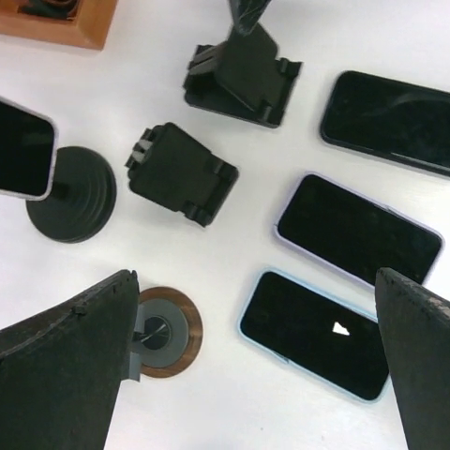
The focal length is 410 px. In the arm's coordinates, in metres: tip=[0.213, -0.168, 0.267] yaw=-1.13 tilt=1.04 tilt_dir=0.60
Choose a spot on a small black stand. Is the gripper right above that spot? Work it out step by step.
Small black stand: pixel (238, 82)
Spot straight below the gripper: (326, 278)
Error right in the picture ≈ -0.064 m
Error up in the picture ≈ 0.172 m
Picture right, in the arm's axes = (cos(yaw), sin(yaw)) = (cos(-1.13), sin(-1.13)) = (0.427, -0.904)
Picture up, in the arm's axes = (-sin(yaw), cos(yaw)) = (0.904, 0.427)
Move = error right × picture right + error up × picture up = -0.064 × (0.427, -0.904) + 0.172 × (0.904, 0.427) = (0.128, 0.131) m
Target = tip + move = (0.213, -0.168) + (0.128, 0.131) = (0.341, -0.037) m
Length of the move = √(0.128² + 0.131²) = 0.183 m
Lined up (within 0.02 m)? 0.183 ≥ 0.02, so no
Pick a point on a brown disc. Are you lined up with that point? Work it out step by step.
Brown disc: pixel (170, 294)
Spot straight below the gripper: (326, 278)
Error right in the picture ≈ -0.163 m
Error up in the picture ≈ -0.016 m
Picture right, in the arm's axes = (cos(yaw), sin(yaw)) = (cos(-1.13), sin(-1.13)) = (0.427, -0.904)
Picture up, in the arm's axes = (-sin(yaw), cos(yaw)) = (0.904, 0.427)
Move = error right × picture right + error up × picture up = -0.163 × (0.427, -0.904) + (-0.016) × (0.904, 0.427) = (-0.084, 0.141) m
Target = tip + move = (0.213, -0.168) + (-0.084, 0.141) = (0.129, -0.027) m
Length of the move = √((-0.084)² + 0.141²) = 0.164 m
Lined up (within 0.02 m)? 0.164 ≥ 0.02, so no
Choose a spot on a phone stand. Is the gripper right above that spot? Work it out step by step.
Phone stand: pixel (70, 216)
Spot straight below the gripper: (326, 278)
Error right in the picture ≈ -0.279 m
Error up in the picture ≈ 0.071 m
Picture right, in the arm's axes = (cos(yaw), sin(yaw)) = (cos(-1.13), sin(-1.13)) = (0.427, -0.904)
Picture up, in the arm's axes = (-sin(yaw), cos(yaw)) = (0.904, 0.427)
Move = error right × picture right + error up × picture up = -0.279 × (0.427, -0.904) + 0.071 × (0.904, 0.427) = (-0.055, 0.283) m
Target = tip + move = (0.213, -0.168) + (-0.055, 0.283) = (0.158, 0.115) m
Length of the move = √((-0.055)² + 0.283²) = 0.288 m
Lined up (within 0.02 m)? 0.288 ≥ 0.02, so no
